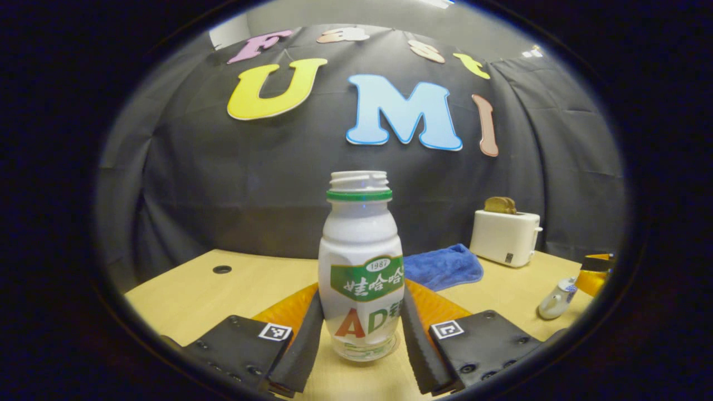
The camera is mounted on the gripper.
Question: depth from camera for the spot at pixel (229, 109)
(Unit: centimetres) Round it.
Answer: about 41 cm

Question: Which is farther from the spot the photo was taken from, the spot at pixel (482, 244) or the spot at pixel (294, 324)?
Answer: the spot at pixel (482, 244)

Question: Who's farther from the camera here, the spot at pixel (407, 137) or the spot at pixel (366, 270)?
Answer: the spot at pixel (407, 137)

Question: In this picture, how far from the camera is the spot at pixel (404, 202)? (Unit: centimetres) Round it.
Answer: about 51 cm

Question: Depth of the spot at pixel (429, 158) from the viewer? (Unit: centimetres) Round it.
Answer: about 50 cm

